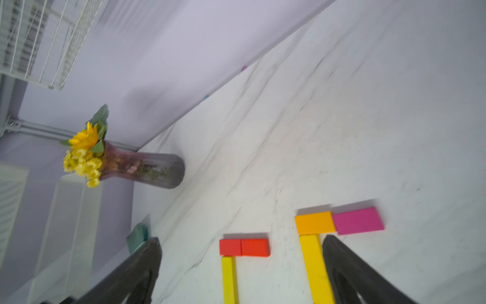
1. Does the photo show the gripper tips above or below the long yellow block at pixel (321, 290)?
above
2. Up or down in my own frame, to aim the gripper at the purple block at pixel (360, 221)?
down
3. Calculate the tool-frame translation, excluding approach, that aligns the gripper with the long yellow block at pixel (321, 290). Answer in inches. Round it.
right: 5 in and down: 8 in
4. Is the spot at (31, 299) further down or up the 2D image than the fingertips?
down
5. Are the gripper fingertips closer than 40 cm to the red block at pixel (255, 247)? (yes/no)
yes
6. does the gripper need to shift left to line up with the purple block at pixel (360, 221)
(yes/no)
no
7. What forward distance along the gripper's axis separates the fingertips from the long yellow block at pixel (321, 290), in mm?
80 mm
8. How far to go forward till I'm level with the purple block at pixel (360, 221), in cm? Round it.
12 cm
